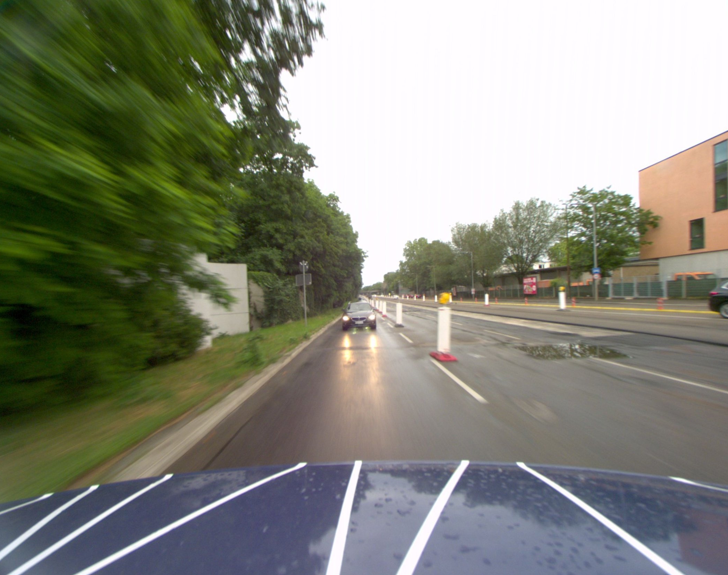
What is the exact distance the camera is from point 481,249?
6516 centimetres

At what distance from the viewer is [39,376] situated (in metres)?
4.28

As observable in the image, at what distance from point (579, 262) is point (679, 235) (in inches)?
335

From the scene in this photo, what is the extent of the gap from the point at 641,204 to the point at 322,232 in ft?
120

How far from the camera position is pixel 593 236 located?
34.2 metres

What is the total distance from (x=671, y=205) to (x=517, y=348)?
122 feet

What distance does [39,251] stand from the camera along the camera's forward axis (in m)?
2.98

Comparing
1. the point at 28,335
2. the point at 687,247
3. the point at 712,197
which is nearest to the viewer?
the point at 28,335

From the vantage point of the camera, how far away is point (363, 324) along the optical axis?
16978mm

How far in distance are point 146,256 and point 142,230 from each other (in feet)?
5.70

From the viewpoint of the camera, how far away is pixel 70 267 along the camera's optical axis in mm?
3312

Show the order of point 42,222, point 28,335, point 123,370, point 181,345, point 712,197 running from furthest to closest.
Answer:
point 712,197, point 181,345, point 123,370, point 28,335, point 42,222

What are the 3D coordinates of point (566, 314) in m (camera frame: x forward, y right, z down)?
(19.20, 12.16, 1.65)

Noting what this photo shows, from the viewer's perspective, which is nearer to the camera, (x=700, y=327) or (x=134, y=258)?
(x=134, y=258)

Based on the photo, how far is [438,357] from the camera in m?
7.65

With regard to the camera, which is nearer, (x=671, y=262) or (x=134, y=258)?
(x=134, y=258)

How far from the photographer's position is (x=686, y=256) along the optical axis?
105ft

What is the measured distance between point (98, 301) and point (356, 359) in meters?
5.85

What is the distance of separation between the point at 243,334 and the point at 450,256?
224 ft

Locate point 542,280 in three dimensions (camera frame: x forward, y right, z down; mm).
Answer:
(56762, 31619, -1084)

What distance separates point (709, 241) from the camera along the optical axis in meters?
29.7

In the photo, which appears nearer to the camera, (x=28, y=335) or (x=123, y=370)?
(x=28, y=335)

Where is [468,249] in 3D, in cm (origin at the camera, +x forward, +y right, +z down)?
(6940, 2247, -797)
